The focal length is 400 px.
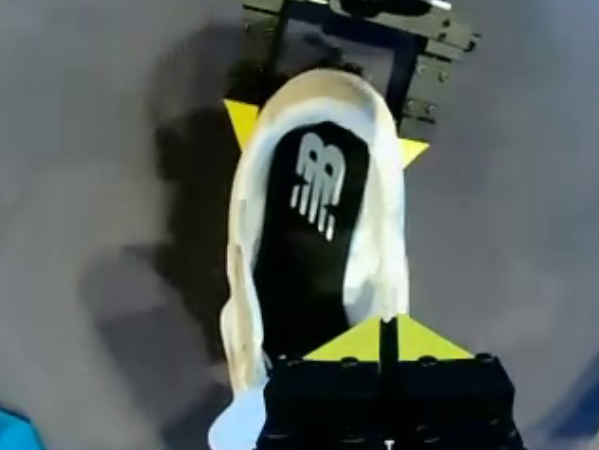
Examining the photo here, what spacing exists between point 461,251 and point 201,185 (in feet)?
0.64

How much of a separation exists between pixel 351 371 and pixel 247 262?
11.0 cm

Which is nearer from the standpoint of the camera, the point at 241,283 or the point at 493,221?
the point at 241,283

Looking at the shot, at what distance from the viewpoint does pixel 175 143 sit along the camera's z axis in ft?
0.87

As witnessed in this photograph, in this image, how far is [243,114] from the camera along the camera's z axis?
212 mm

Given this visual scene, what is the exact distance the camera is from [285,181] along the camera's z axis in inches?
9.32

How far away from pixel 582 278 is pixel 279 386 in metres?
0.33

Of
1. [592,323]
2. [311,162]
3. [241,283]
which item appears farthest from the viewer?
[592,323]

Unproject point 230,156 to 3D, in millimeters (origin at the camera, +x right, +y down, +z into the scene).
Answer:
(-48, -45, 268)

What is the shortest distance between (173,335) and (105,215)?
101 millimetres

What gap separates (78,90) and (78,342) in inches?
7.86

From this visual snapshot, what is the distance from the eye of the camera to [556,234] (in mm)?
286

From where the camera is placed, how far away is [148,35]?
24.8 centimetres

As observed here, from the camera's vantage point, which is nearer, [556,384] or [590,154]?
[590,154]

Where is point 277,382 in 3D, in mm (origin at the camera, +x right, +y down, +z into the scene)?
(-6, 36, 87)

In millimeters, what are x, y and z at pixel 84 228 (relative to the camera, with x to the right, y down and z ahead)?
(-166, 9, 277)

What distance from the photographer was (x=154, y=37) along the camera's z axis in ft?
0.82

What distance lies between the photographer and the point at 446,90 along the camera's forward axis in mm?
197

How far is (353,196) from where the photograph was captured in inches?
9.32

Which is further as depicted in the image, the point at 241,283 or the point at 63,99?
the point at 63,99

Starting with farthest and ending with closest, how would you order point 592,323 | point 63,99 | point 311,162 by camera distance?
point 592,323
point 63,99
point 311,162

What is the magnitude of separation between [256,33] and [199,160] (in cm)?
10.5

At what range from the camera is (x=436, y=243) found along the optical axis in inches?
11.18
